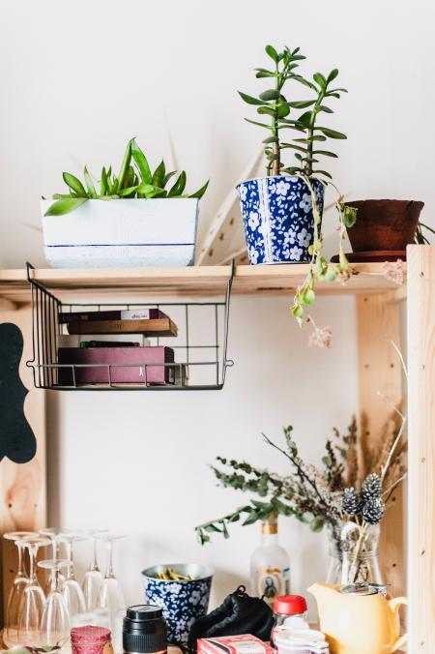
the blue and white floral ceramic pot at column 278, row 218 distance to camera:
189 centimeters
the white rectangular planter at column 122, row 234–the blue and white floral ceramic pot at column 278, row 218 distance:
24 centimeters
real distance the surface at column 304, row 216 to the upside down wine glass at column 32, row 596:
75 centimeters
range to the upside down wine glass at column 32, row 596:
201 centimeters
measured distance the dried flower arrangement at column 321, row 487 to the maroon book at column 118, row 365:
40 centimeters
distance from the black metal wire basket at column 185, row 346 to the surface at column 151, row 101:
45 centimeters
lens-to-dried flower arrangement distance:
205 centimeters
the maroon book at column 118, row 365 depth value:
192 centimeters
